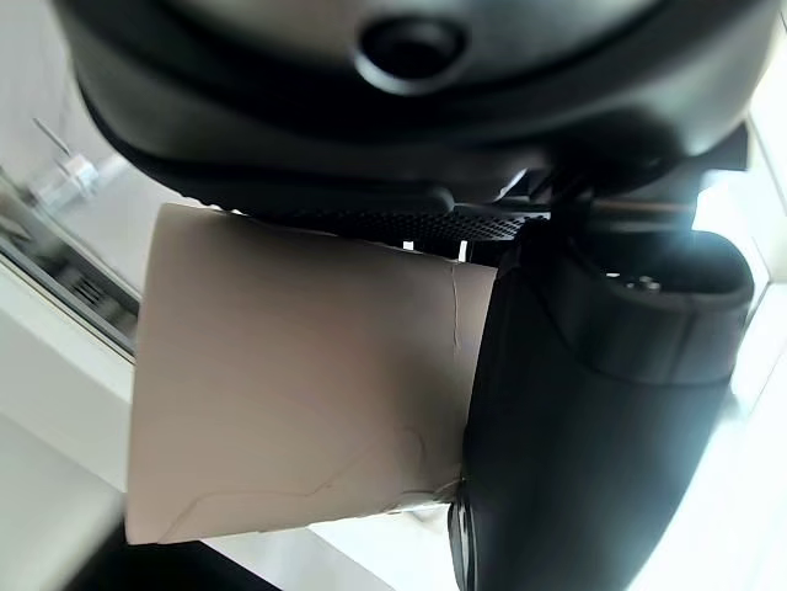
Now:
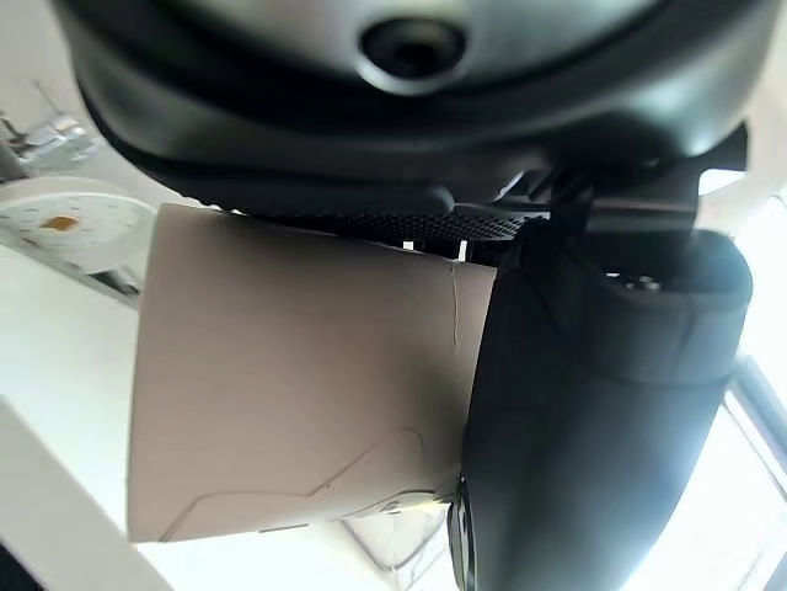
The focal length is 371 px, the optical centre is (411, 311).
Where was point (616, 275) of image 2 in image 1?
on the gripper
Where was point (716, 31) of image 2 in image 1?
on the gripper
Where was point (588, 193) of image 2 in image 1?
on the gripper
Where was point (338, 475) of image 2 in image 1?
moved
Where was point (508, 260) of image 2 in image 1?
on the gripper
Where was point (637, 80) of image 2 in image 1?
on the gripper
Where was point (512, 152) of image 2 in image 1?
on the gripper
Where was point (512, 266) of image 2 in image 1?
on the gripper
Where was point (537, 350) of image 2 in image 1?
on the gripper
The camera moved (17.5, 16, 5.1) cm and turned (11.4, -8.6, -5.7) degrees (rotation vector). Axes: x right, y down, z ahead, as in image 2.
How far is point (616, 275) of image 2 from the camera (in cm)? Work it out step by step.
Same point in image 1: it moves with the camera, so can't triangulate
Depth ≈ 5.5 cm
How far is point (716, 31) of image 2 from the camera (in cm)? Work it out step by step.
Same point in image 1: it moves with the camera, so can't triangulate
Depth ≈ 4.0 cm
